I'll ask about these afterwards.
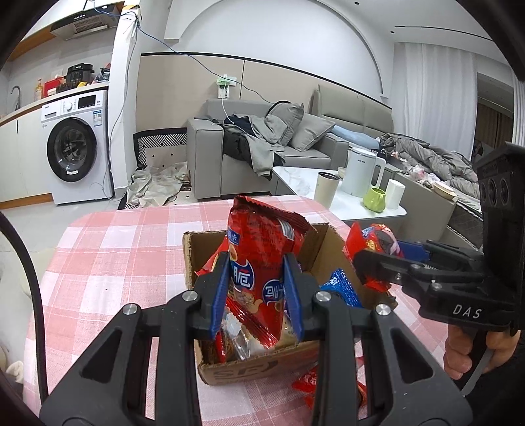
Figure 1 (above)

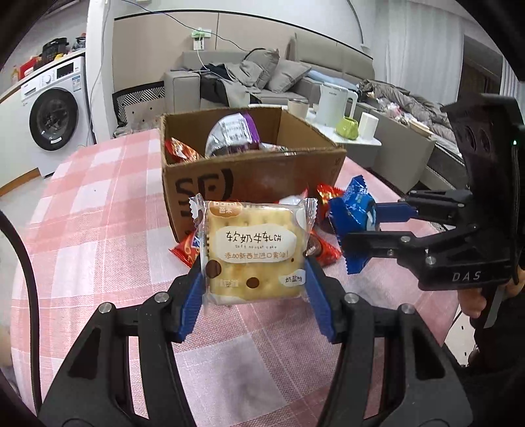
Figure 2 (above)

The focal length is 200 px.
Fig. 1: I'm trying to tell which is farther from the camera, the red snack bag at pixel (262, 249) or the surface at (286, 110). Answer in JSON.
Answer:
{"answer": "surface at (286, 110)"}
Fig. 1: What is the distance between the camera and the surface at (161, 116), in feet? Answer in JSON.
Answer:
{"answer_ft": 6.8}
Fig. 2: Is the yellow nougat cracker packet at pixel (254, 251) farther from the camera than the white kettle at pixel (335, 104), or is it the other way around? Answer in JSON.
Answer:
{"answer": "white kettle"}
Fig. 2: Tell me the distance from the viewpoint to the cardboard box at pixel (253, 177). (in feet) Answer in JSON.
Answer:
{"answer_ft": 0.8}
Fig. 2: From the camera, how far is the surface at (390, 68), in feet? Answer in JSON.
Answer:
{"answer_ft": 8.7}
